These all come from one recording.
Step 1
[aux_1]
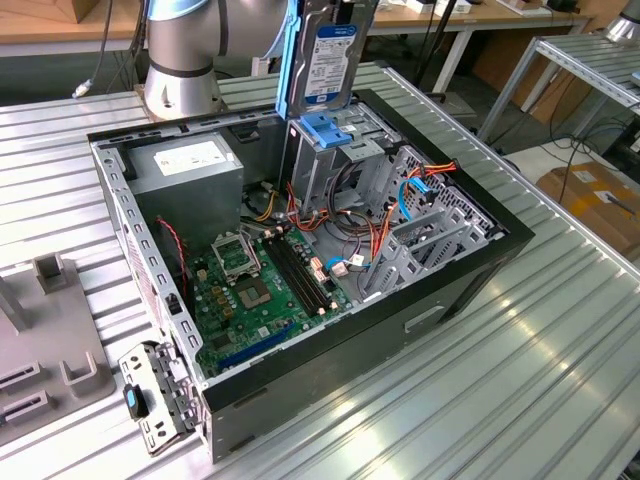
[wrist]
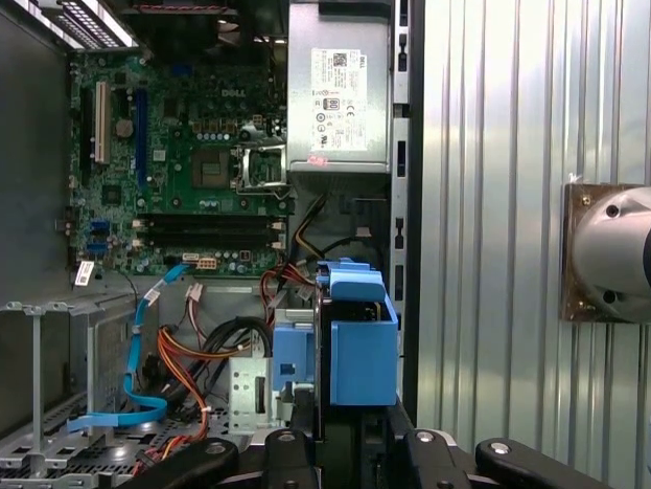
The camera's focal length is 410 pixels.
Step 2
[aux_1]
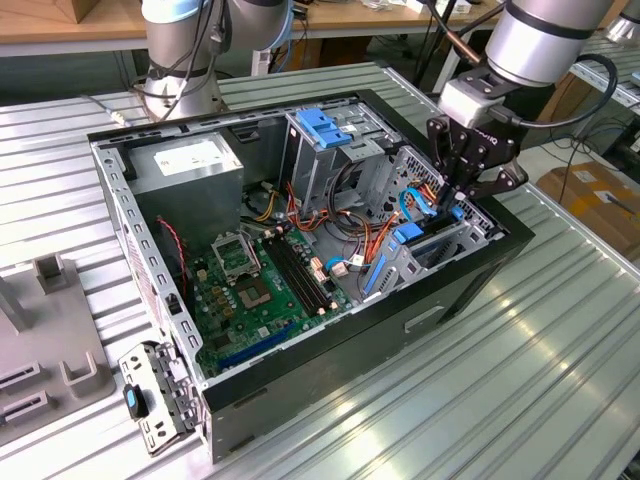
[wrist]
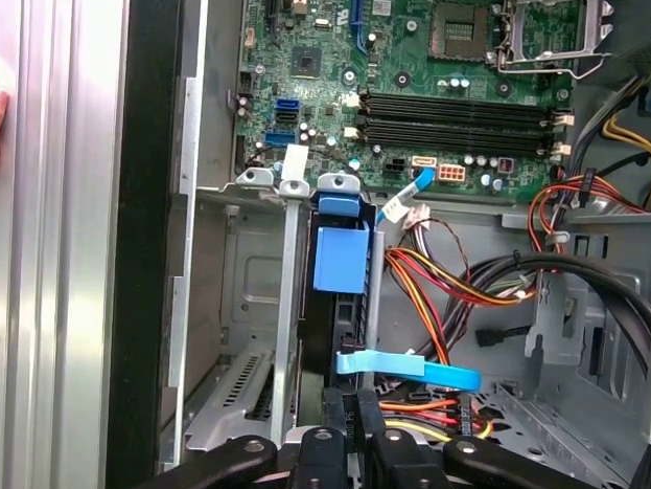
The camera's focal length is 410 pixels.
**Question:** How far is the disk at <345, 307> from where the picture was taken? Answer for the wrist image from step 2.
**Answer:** ~17.7 centimeters

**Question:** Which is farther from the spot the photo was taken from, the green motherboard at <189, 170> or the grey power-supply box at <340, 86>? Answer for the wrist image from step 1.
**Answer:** the green motherboard

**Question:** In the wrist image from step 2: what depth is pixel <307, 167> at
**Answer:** ~30.8 centimeters

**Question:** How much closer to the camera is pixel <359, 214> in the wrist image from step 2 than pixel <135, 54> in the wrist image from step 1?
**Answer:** 28.3 centimeters

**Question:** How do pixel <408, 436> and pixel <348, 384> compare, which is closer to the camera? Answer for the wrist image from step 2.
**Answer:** pixel <408, 436>

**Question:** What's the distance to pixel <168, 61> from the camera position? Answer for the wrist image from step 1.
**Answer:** ~40.3 centimeters

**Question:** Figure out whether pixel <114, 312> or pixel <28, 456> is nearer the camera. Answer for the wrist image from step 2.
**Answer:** pixel <114, 312>

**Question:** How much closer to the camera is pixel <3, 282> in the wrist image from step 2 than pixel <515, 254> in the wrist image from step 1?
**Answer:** 14.8 centimeters

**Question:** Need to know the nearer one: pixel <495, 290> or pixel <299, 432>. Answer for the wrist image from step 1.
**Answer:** pixel <299, 432>

